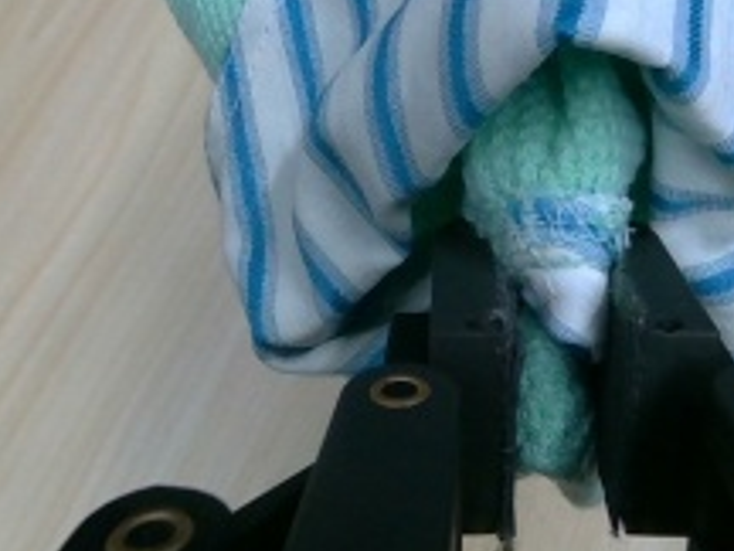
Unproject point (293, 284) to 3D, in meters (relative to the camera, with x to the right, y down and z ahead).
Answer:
(-0.009, 0.001, 0.098)

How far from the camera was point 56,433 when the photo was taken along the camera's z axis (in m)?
0.259

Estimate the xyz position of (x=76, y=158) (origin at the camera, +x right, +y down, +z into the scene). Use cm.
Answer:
(-10.6, -4.4, 28.7)

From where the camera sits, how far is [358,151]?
0.085m

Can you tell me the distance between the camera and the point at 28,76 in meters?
0.301

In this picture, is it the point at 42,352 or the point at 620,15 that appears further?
the point at 42,352

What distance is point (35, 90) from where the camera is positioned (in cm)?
29.8

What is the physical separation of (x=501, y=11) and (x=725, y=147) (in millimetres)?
30

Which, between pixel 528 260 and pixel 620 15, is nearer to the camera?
pixel 620 15

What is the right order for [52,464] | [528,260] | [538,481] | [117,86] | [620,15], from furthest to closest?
[117,86] > [52,464] > [538,481] > [528,260] > [620,15]

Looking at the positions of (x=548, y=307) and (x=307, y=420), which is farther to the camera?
(x=307, y=420)

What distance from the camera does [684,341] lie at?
72mm

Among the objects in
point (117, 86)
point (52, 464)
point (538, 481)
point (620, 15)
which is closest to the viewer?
point (620, 15)

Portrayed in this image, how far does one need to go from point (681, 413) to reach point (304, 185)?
0.167 ft

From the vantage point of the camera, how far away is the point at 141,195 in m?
0.279

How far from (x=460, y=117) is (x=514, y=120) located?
0.54 inches

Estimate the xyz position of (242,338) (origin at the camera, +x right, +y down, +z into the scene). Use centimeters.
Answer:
(-4.1, 2.1, 25.9)

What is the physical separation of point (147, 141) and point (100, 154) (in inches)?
0.70

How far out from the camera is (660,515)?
79 mm

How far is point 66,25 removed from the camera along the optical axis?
0.305 m

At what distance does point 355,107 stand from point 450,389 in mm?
34

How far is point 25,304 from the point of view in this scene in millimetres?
273

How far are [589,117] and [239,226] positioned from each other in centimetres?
4.7
